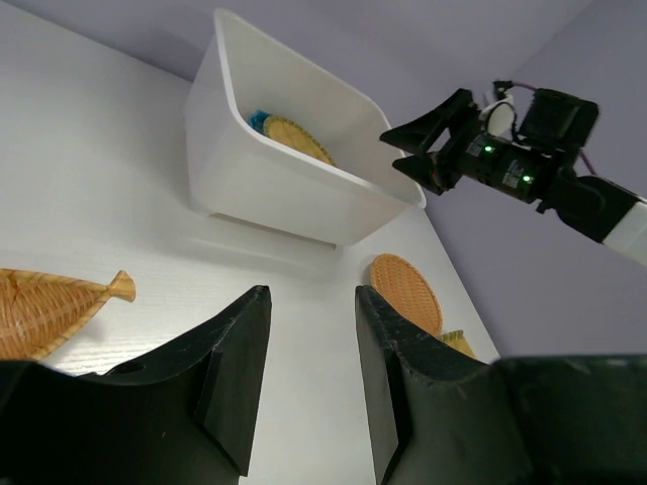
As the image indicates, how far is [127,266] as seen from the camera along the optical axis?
1.385ft

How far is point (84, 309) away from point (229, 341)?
30.6 cm

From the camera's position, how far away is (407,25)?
0.749 meters

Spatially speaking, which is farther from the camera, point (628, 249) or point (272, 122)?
point (272, 122)

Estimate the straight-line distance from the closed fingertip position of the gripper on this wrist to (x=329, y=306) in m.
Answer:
0.448

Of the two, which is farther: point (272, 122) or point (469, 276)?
point (469, 276)

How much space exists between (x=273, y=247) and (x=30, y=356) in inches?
13.29

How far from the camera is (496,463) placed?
0.034 metres

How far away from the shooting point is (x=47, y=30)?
54.3 cm

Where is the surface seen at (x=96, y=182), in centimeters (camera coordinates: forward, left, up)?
(45.6, 26.7, 7.7)

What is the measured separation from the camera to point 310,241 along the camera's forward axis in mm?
653

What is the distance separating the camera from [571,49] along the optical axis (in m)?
0.850

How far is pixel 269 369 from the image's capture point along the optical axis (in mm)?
462

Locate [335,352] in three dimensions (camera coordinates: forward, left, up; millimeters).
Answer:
(546, -12, -143)

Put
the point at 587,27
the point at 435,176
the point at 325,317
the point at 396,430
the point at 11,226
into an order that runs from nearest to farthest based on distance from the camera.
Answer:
the point at 396,430, the point at 11,226, the point at 435,176, the point at 325,317, the point at 587,27

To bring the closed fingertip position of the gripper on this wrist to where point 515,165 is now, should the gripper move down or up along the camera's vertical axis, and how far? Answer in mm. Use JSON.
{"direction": "up", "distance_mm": 109}

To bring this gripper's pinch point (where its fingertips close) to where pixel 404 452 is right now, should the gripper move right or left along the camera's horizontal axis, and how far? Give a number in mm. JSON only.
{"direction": "right", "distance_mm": 19}

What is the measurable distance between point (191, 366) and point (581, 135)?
461 mm

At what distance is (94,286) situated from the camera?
341 millimetres

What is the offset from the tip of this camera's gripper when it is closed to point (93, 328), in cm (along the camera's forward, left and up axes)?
(21.5, 21.1, -5.9)

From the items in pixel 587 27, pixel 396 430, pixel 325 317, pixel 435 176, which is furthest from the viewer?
pixel 587 27

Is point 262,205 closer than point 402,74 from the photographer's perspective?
Yes

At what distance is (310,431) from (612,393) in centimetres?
46.5

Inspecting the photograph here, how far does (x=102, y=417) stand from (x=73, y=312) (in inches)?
13.49

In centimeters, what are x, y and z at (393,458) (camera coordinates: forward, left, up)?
(7.0, -1.2, -3.7)

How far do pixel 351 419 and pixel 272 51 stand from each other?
0.548m

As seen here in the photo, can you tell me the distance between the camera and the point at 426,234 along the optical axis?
96.1cm
